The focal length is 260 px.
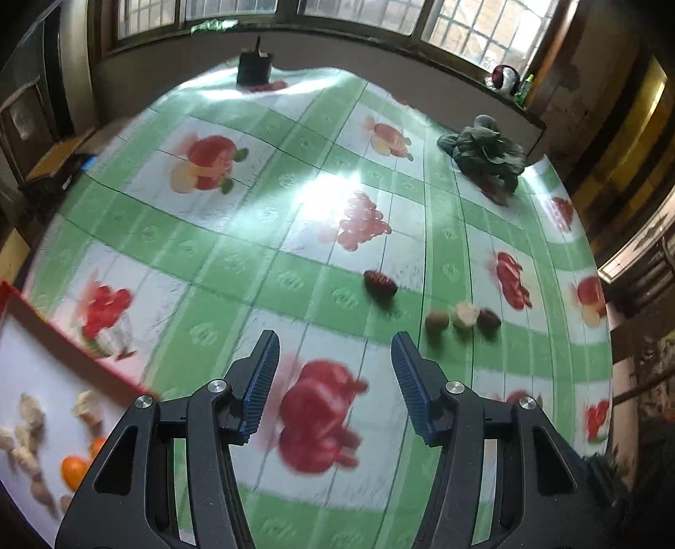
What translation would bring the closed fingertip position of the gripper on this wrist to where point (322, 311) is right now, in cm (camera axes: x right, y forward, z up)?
(-0.9, 8.1, 0.6)

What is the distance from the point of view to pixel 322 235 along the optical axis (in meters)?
0.25

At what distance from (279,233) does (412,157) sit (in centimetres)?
27.1

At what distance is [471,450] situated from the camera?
0.159 feet

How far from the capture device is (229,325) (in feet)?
0.62

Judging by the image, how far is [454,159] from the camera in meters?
0.40

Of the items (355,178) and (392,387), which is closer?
(392,387)

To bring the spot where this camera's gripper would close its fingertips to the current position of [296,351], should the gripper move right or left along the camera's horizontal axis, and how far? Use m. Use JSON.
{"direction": "left", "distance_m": 0.028}

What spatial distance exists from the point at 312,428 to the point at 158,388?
0.12 metres

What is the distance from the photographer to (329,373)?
0.19 meters

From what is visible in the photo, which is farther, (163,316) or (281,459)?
(163,316)

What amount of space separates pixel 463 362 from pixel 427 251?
0.410 ft

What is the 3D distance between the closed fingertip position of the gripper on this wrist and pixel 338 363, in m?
0.07

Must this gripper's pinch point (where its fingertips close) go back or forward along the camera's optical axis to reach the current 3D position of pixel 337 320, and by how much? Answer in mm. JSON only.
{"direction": "forward", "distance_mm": 79}

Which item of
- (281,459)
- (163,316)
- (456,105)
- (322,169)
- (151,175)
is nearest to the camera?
(281,459)

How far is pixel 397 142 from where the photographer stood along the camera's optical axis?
0.38 m

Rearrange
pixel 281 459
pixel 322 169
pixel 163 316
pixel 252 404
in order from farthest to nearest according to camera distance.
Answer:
pixel 322 169
pixel 163 316
pixel 281 459
pixel 252 404

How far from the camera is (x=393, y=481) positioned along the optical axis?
146mm

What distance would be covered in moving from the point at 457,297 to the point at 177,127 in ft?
1.28

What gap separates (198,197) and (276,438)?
23.8 cm

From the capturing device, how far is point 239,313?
0.643 ft

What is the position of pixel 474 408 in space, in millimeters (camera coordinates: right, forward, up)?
(43, 64, -40)

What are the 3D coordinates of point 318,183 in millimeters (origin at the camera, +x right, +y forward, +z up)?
(-18, 292, 109)

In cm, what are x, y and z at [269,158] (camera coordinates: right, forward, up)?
(-7.7, 28.3, 14.2)

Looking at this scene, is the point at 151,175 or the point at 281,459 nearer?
the point at 281,459

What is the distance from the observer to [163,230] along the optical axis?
8.54 inches

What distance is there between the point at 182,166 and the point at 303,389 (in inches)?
10.44
